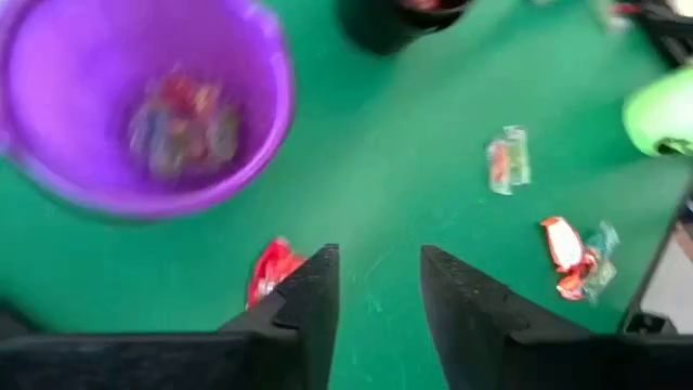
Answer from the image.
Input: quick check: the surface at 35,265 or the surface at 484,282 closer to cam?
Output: surface at 484,282
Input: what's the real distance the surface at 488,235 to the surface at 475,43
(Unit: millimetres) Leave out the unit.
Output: 256
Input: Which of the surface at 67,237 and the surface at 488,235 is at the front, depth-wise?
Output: surface at 67,237
